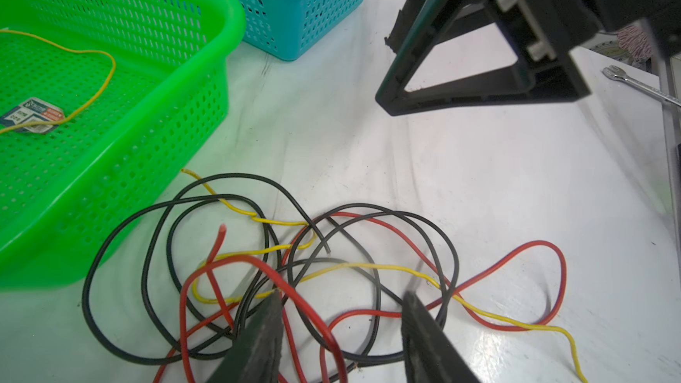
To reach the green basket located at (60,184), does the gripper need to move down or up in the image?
Up
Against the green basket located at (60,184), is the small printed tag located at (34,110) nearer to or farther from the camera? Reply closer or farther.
Farther
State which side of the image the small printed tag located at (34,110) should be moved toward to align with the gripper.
Right
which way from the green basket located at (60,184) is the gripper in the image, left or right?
Right
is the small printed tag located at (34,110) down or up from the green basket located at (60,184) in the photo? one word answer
Up
